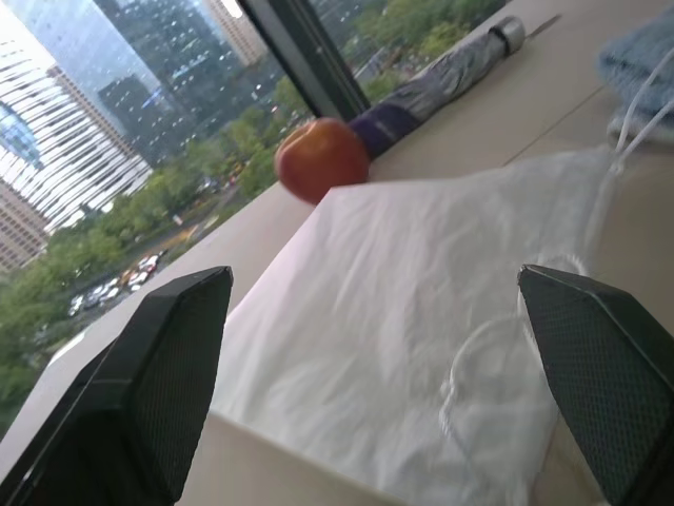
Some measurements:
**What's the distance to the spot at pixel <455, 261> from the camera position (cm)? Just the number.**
18.5

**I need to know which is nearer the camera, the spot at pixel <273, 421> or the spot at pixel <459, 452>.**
spot at pixel <459, 452>

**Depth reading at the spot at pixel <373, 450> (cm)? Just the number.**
14.4

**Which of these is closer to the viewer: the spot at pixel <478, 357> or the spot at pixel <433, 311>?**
spot at pixel <478, 357>

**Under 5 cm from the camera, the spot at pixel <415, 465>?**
Nope

